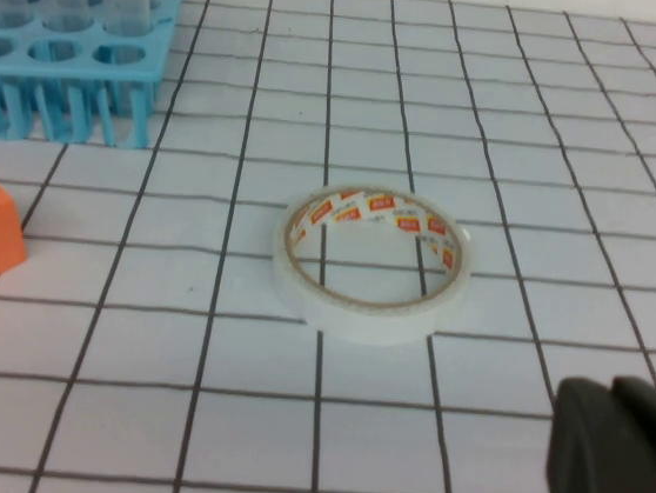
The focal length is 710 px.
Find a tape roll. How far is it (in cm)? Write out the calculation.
Location: (349, 318)
Edge pixels: (273, 265), (469, 265)
Apparent span = 469 − 273 = 196 px
True span ≈ 9.7 cm
Distance = focal length × true span ÷ apparent span = 710 × 9.7 ÷ 196 = 35.1 cm
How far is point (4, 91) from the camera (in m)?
0.39
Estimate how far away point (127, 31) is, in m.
0.41
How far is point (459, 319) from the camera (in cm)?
34.8
